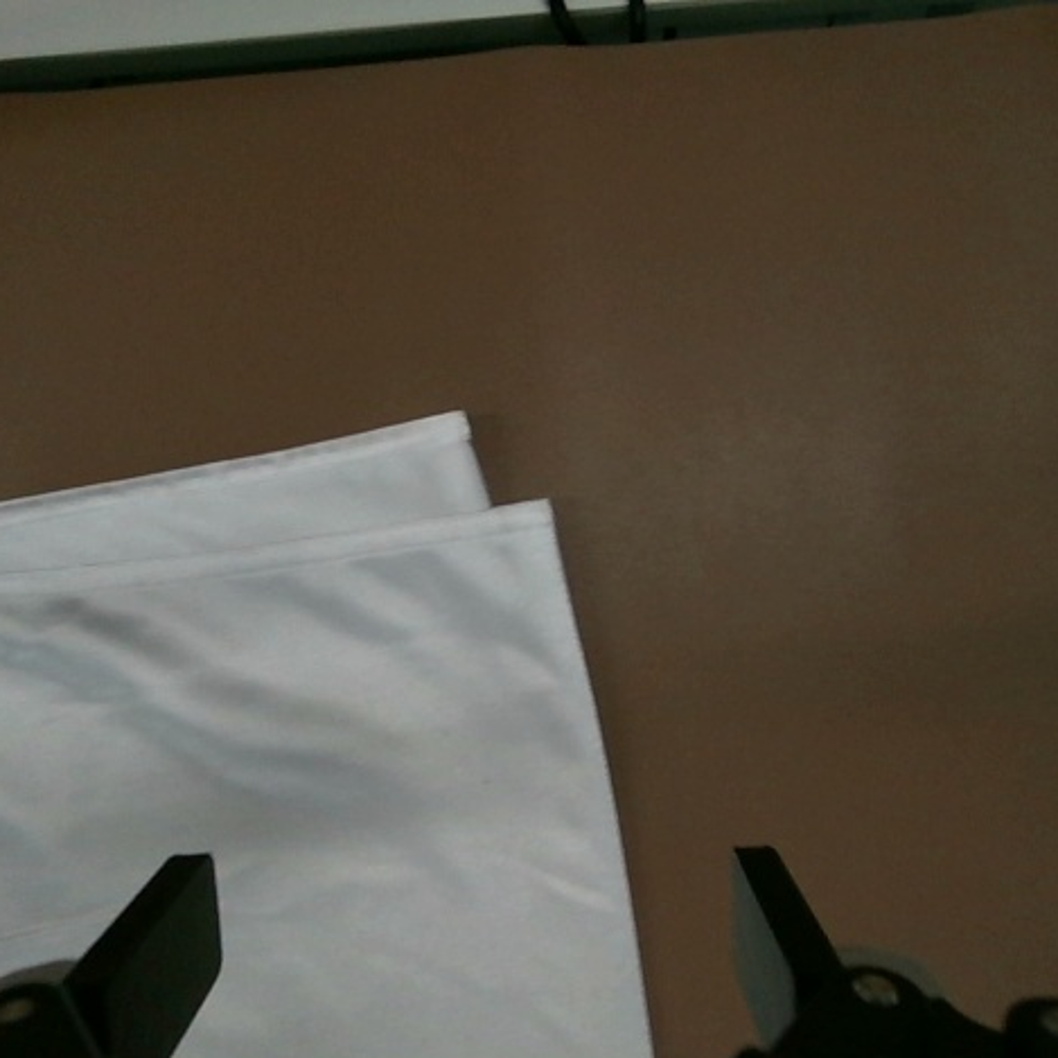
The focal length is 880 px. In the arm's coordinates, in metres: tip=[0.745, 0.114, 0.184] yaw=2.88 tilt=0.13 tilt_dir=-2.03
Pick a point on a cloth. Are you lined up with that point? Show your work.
Cloth: pixel (411, 472)
Going straight down, the gripper lands at: (492, 702)
Offset right in the picture: about -0.031 m
Offset up in the picture: about 0.091 m
Picture right, in the arm's axes = (cos(yaw), sin(yaw)) = (cos(2.88), sin(2.88)) = (-0.966, 0.259)
Picture up, in the arm's axes = (-sin(yaw), cos(yaw)) = (-0.259, -0.966)
Move = offset right * picture right + offset up * picture up = -0.031 * (-0.966, 0.259) + 0.091 * (-0.259, -0.966) = (0.006, -0.096) m
Target = tip + move = (0.745, 0.114) + (0.006, -0.096) = (0.751, 0.018) m
Length of the move = sqrt(0.006^2 + (-0.096)^2) = 0.096 m
Lined up (within 0.02 m)? 0.096 >= 0.02, so no
